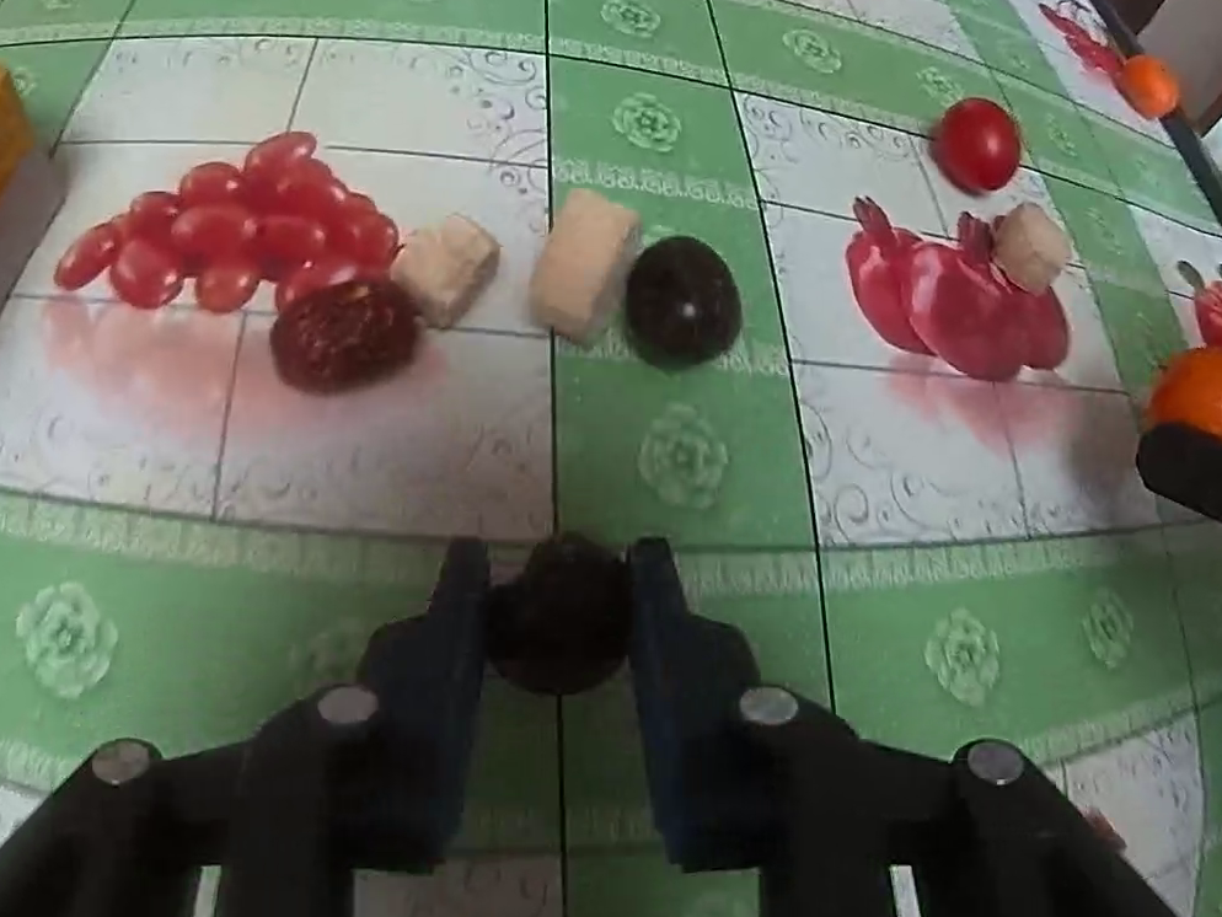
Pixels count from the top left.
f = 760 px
1. Checking: how far is the dark round fruit at pixel (684, 304) from my camera right now? Answer in inches.
Its depth is about 6.1 inches.
2. Find the true width of the dark round fruit at pixel (684, 304). Answer in inches.
Approximately 1.0 inches.
3. What's the 3D distance the dark round fruit at pixel (684, 304) to the small orange at pixel (1202, 403)? Answer in inches.
Best guess: 5.3 inches.
4. Along the viewing direction, how far away is the small orange at pixel (1202, 403)? Answer in inches.
The small orange at pixel (1202, 403) sits about 5.2 inches away.
